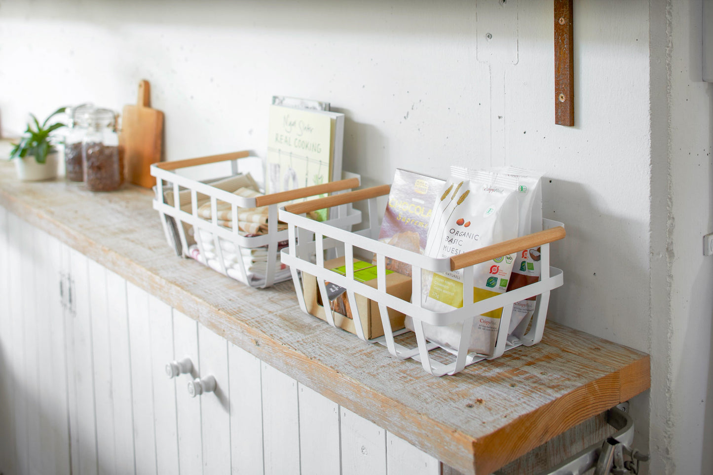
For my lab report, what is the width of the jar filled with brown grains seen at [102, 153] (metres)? Approximately 0.09 metres
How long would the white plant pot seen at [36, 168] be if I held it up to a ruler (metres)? Approximately 0.09 metres
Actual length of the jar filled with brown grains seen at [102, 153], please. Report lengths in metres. Approximately 0.18 metres
